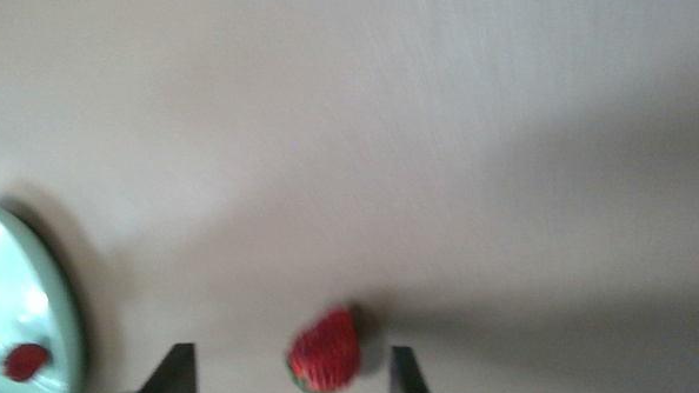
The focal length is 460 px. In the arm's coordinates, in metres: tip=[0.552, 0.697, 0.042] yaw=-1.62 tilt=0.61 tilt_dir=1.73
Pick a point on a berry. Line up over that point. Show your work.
Berry: at (326, 352)
Going straight down, the gripper lands at: (329, 337)
Error right in the picture: about 0.001 m
Error up in the picture: about -0.004 m
Picture right, in the arm's axes = (cos(yaw), sin(yaw)) = (cos(-1.62), sin(-1.62)) = (-0.049, -0.999)
Picture up, in the arm's axes = (-sin(yaw), cos(yaw)) = (0.999, -0.049)
Move = error right * picture right + error up * picture up = 0.001 * (-0.049, -0.999) + (-0.004) * (0.999, -0.049) = (-0.004, -0.001) m
Target = tip + move = (0.552, 0.697) + (-0.004, -0.001) = (0.548, 0.696) m
Distance to move = sqrt((-0.004)^2 + (-0.001)^2) = 0.004 m
Lined up before moving (within 0.02 m)? 0.004 < 0.02, so yes
